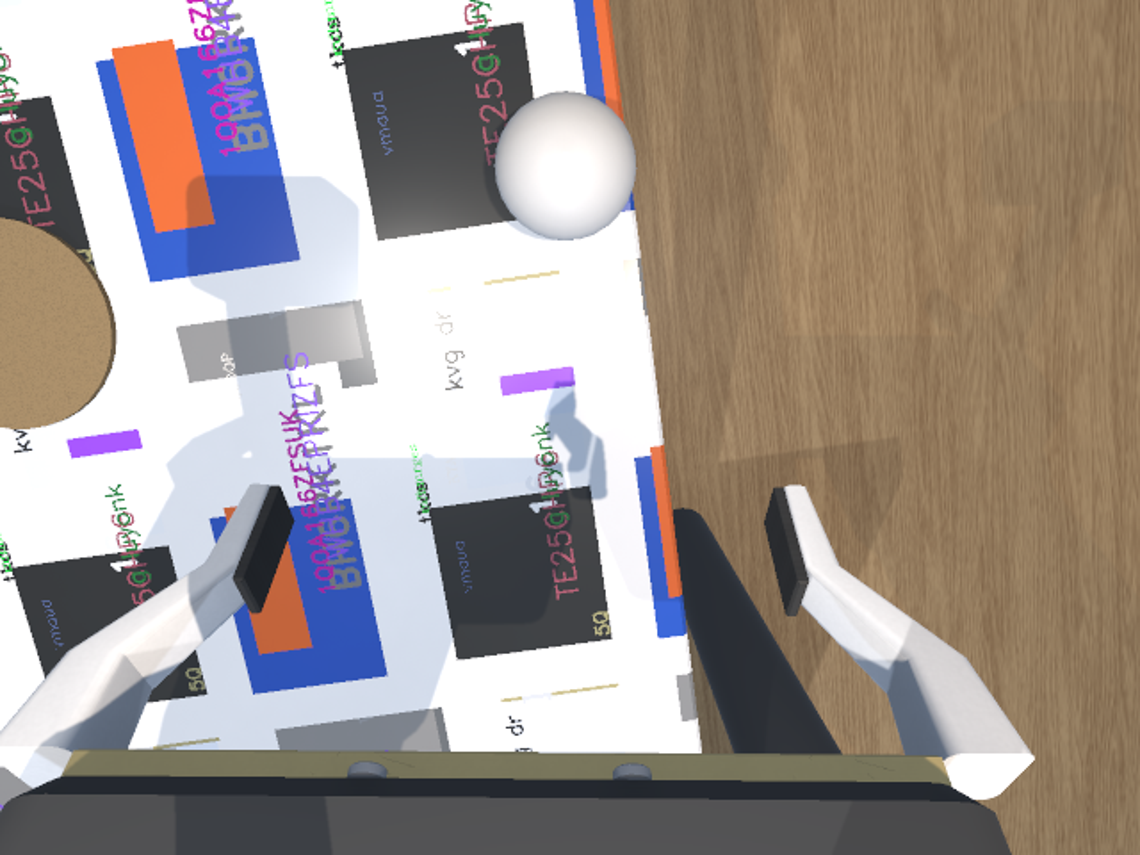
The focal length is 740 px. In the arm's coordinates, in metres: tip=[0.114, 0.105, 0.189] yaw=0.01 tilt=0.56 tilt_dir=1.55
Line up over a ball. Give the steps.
Ball: pixel (565, 166)
Where the gripper would land: (550, 373)
Error right in the image ≈ 0.008 m
Error up in the image ≈ 0.087 m
Image right, in the arm's axes = (cos(yaw), sin(yaw)) = (cos(0.01), sin(0.01)) = (1.000, 0.010)
Image up, in the arm's axes = (-sin(yaw), cos(yaw)) = (-0.010, 1.000)
Move = error right × image right + error up × image up = 0.008 × (1.000, 0.010) + 0.087 × (-0.010, 1.000) = (0.007, 0.087) m
Target = tip + move = (0.114, 0.105) + (0.007, 0.087) = (0.121, 0.192) m
Length of the move = √(0.007² + 0.087²) = 0.087 m
Lined up before the move (within 0.02 m)? 0.087 ≥ 0.02, so no
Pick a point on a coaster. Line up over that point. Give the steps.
Coaster: pixel (48, 328)
Where the gripper would land: (550, 373)
Error right in the image ≈ -0.236 m
Error up in the image ≈ 0.022 m
Image right, in the arm's axes = (cos(yaw), sin(yaw)) = (cos(0.01), sin(0.01)) = (1.000, 0.010)
Image up, in the arm's axes = (-sin(yaw), cos(yaw)) = (-0.010, 1.000)
Move = error right × image right + error up × image up = -0.236 × (1.000, 0.010) + 0.022 × (-0.010, 1.000) = (-0.236, 0.020) m
Target = tip + move = (0.114, 0.105) + (-0.236, 0.020) = (-0.122, 0.125) m
Length of the move = √((-0.236)² + 0.020²) = 0.237 m
Lined up before the move (within 0.02 m)? 0.237 ≥ 0.02, so no
